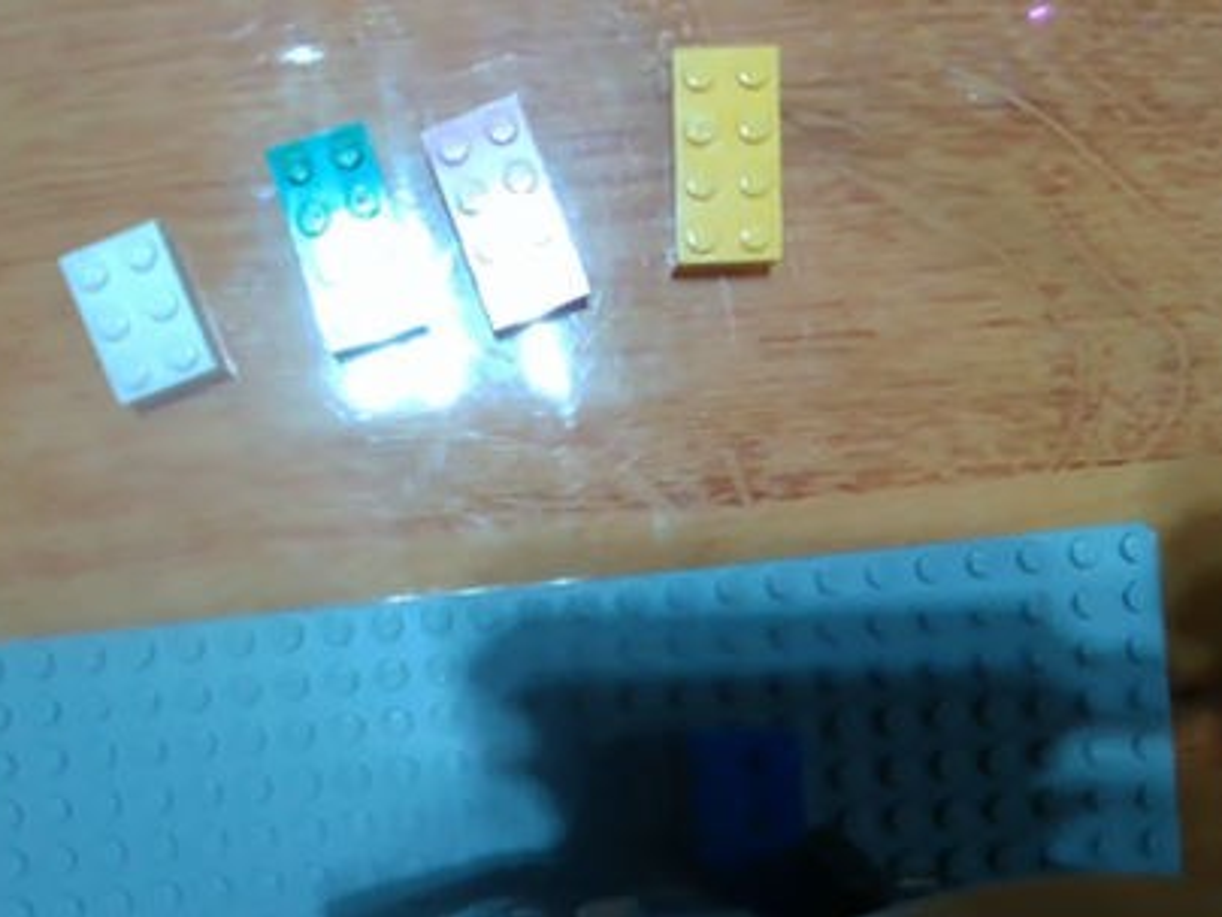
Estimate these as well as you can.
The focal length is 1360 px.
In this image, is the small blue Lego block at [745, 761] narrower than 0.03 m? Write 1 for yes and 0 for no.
1
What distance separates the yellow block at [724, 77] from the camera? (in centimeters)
About 21.0 cm.
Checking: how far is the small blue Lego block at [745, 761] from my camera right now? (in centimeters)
About 21.3 cm.
